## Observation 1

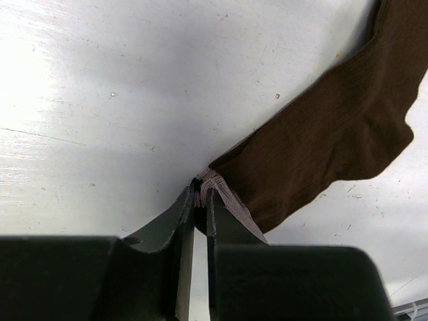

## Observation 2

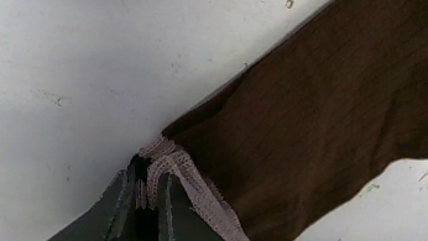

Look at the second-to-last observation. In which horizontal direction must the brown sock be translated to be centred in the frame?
left
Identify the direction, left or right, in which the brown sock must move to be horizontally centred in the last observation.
left
